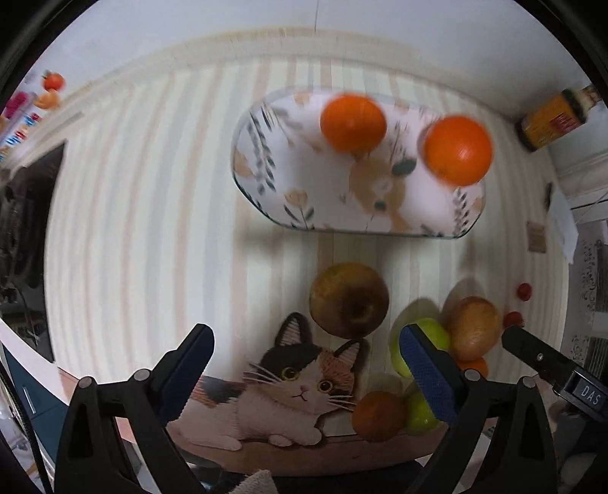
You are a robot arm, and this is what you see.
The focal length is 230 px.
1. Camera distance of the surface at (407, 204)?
21.6 cm
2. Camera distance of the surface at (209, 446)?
19.8 cm
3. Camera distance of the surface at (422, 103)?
23.6 cm
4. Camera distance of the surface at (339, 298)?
16.3 cm
